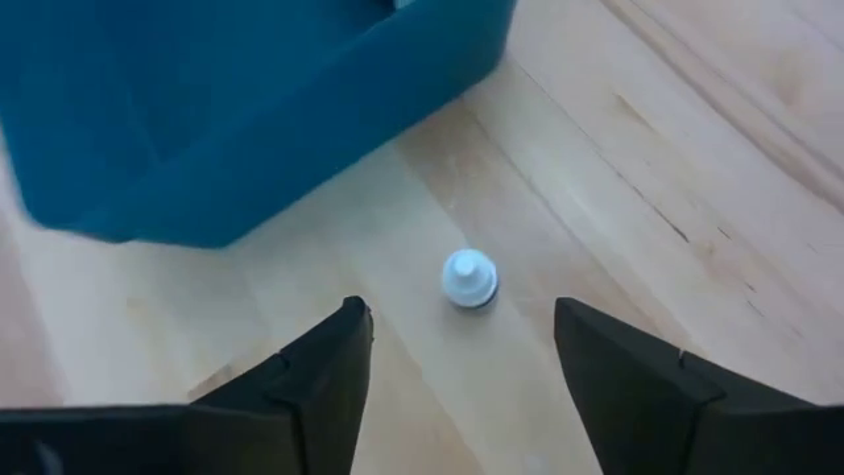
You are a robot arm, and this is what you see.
Do you know how wide the white cap at [470, 276] is in mm? Roughly is fine. -> approx. 18 mm
Give me the range from the camera to the white cap at [470, 276]. [mm] Roughly is fine. -> approx. 135 mm
